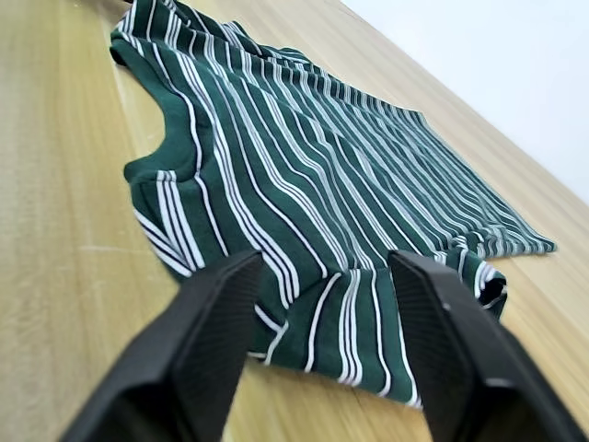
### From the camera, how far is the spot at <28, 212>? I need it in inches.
5.3in.

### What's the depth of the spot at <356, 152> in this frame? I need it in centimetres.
29.5cm.

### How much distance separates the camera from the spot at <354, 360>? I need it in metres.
0.143m.

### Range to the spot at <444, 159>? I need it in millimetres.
400mm.

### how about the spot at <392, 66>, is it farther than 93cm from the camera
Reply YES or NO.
NO.

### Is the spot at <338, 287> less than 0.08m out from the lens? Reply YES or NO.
NO.

